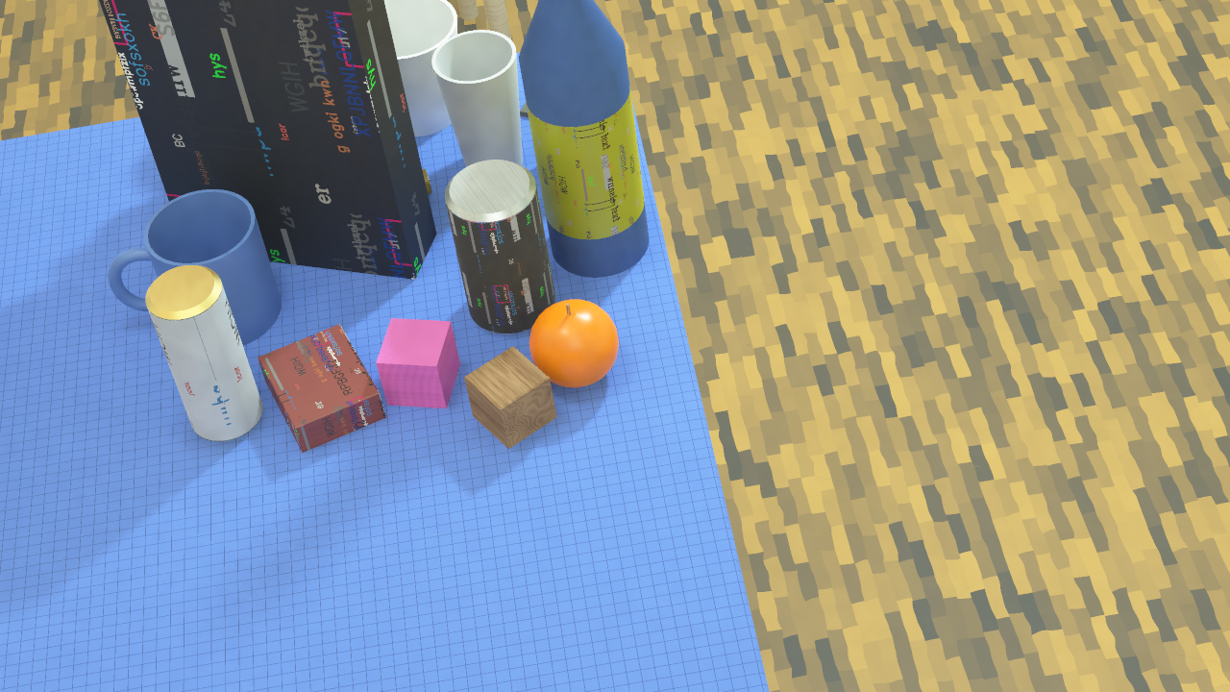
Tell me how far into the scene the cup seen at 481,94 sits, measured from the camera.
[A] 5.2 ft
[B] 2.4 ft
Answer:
[A] 5.2 ft
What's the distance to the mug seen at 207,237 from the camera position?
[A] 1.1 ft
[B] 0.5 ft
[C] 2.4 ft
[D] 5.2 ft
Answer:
[D] 5.2 ft
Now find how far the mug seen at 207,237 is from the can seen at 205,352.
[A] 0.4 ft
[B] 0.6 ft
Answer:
[B] 0.6 ft
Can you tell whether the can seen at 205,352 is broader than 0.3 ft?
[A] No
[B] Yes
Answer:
[A] No
